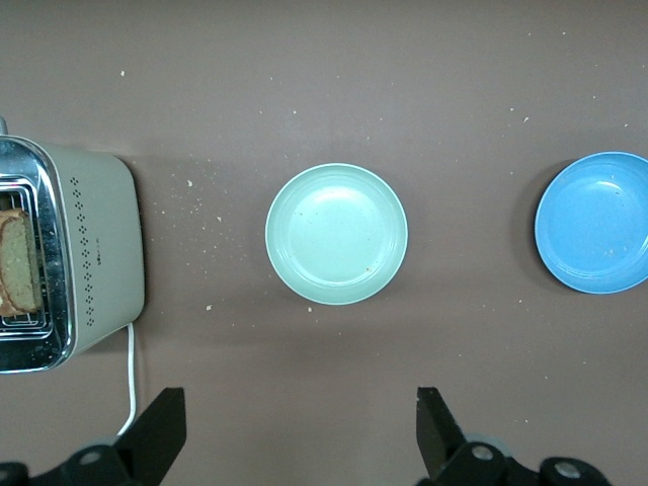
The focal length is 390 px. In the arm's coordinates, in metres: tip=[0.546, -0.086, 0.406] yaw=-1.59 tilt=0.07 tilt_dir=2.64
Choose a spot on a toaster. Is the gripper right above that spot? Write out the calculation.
Toaster: pixel (75, 192)
Spot straight below the gripper: (329, 247)
Gap right in the picture ≈ -0.271 m
Gap up in the picture ≈ 0.086 m
Picture right, in the arm's axes = (cos(yaw), sin(yaw)) = (cos(-1.59), sin(-1.59)) = (-0.019, -1.000)
Picture up, in the arm's axes = (-sin(yaw), cos(yaw)) = (1.000, -0.019)
Move = gap right · picture right + gap up · picture up = -0.271 · (-0.019, -1.000) + 0.086 · (1.000, -0.019) = (0.091, 0.269) m
New position = tip + move = (0.546, -0.086) + (0.091, 0.269) = (0.637, 0.183) m
Distance to move = √(0.091² + 0.269²) = 0.284 m
Lined up (within 0.02 m)? 0.284 ≥ 0.02, so no
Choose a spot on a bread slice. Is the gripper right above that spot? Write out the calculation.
Bread slice: pixel (21, 298)
Spot straight below the gripper: (329, 247)
Gap right in the picture ≈ -0.300 m
Gap up in the picture ≈ -0.017 m
Picture right, in the arm's axes = (cos(yaw), sin(yaw)) = (cos(-1.59), sin(-1.59)) = (-0.019, -1.000)
Picture up, in the arm's axes = (-sin(yaw), cos(yaw)) = (1.000, -0.019)
Move = gap right · picture right + gap up · picture up = -0.300 · (-0.019, -1.000) + (-0.017) · (1.000, -0.019) = (-0.011, 0.300) m
New position = tip + move = (0.546, -0.086) + (-0.011, 0.300) = (0.535, 0.214) m
Distance to move = √((-0.011)² + 0.300²) = 0.300 m
Lined up (within 0.02 m)? 0.300 ≥ 0.02, so no
